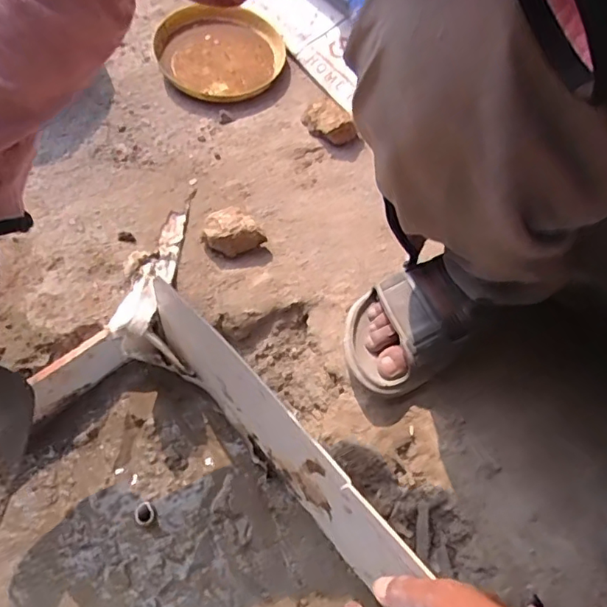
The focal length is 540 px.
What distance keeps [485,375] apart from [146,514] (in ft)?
1.202

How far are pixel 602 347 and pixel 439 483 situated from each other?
0.760 ft

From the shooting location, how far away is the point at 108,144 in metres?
0.682

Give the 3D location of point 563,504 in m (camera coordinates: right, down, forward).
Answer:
(0.240, 0.187, 0.498)

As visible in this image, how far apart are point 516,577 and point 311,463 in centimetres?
21.5

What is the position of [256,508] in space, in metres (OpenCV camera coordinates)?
(-0.045, 0.198, 0.520)

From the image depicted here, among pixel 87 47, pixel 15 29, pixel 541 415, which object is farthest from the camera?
pixel 541 415

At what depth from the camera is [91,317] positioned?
0.567 meters

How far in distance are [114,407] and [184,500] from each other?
119 mm

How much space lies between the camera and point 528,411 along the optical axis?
552 mm

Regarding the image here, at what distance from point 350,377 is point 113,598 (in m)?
0.296

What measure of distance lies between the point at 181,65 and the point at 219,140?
5.67 inches

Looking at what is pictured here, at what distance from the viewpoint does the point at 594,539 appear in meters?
0.485

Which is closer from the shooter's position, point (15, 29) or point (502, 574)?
point (15, 29)

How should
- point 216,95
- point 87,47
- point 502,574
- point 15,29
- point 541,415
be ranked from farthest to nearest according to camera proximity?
1. point 216,95
2. point 541,415
3. point 502,574
4. point 87,47
5. point 15,29

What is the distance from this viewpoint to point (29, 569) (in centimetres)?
48.6

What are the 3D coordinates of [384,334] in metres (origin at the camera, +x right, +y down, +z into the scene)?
(0.082, 0.031, 0.541)

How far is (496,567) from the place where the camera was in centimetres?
48.0

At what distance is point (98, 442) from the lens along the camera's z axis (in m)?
0.540

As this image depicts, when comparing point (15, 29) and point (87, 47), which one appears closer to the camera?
point (15, 29)

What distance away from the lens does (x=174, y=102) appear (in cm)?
73.5

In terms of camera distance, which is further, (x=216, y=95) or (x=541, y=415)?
(x=216, y=95)

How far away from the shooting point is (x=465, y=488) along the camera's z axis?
50.9 cm
